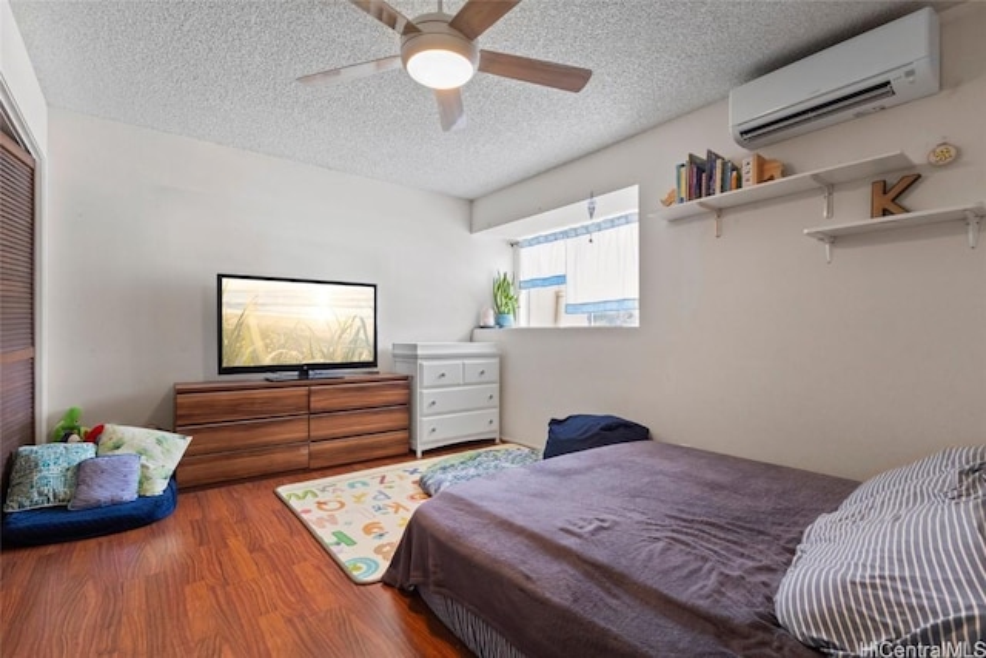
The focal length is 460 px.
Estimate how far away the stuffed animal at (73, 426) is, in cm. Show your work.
Endpoints: (52, 430), (91, 430)
True size ≈ 23.2 cm
Size in pixels = 91 - 52 = 39 px
Distance from the camera = focal length × true size / size in pixels = 460 × 23.2 / 39 = 273.6 cm
